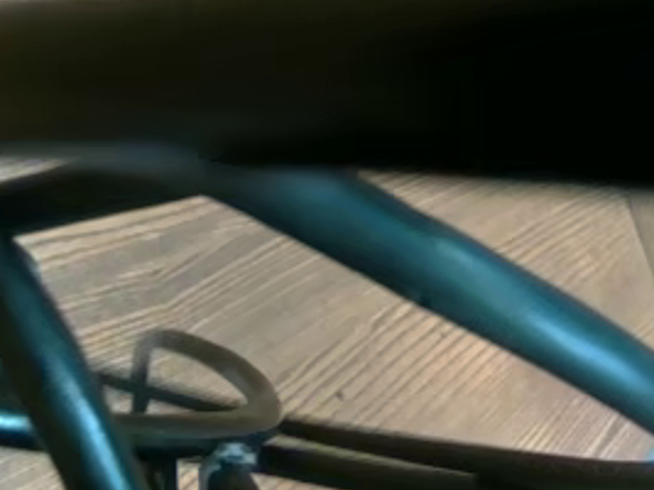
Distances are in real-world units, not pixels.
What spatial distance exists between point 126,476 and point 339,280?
503 mm

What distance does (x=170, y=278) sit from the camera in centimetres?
46.3

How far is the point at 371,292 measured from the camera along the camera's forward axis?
1.944ft

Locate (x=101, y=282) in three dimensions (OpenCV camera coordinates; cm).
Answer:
(-12.5, 2.1, 42.8)

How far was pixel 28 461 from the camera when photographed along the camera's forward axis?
378mm

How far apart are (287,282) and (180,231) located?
92 mm

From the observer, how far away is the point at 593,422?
2.597 ft

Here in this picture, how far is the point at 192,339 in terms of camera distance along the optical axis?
1.481 ft

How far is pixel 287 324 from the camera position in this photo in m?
0.526

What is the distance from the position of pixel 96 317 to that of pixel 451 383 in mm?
318

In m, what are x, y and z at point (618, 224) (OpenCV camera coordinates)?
(0.310, -0.024, 0.920)

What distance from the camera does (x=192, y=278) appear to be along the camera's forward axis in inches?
18.68

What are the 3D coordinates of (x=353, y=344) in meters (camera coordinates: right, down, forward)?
(0.016, 0.069, 0.569)

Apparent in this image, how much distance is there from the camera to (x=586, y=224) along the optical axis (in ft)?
2.846

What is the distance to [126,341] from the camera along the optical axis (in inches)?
17.01

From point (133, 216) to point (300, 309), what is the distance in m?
0.139
